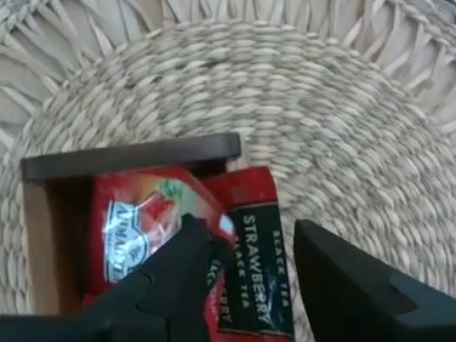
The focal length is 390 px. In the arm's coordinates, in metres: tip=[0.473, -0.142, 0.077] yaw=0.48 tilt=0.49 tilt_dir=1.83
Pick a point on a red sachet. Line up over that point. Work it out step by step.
Red sachet: pixel (143, 199)
Spot straight below the gripper: (244, 229)
Offset right in the picture ~ -0.031 m
Offset up in the picture ~ 0.009 m
Picture right, in the arm's axes = (cos(yaw), sin(yaw)) = (cos(0.48), sin(0.48)) = (0.887, 0.462)
Picture up, in the arm's axes = (-sin(yaw), cos(yaw)) = (-0.462, 0.887)
Move = offset right * picture right + offset up * picture up = -0.031 * (0.887, 0.462) + 0.009 * (-0.462, 0.887) = (-0.032, -0.006) m
Goal = tip + move = (0.473, -0.142) + (-0.032, -0.006) = (0.441, -0.148) m
Distance to move = sqrt((-0.032)**2 + (-0.006)**2) = 0.033 m
Lined up before moving (within 0.02 m)? 0.033 >= 0.02, so no
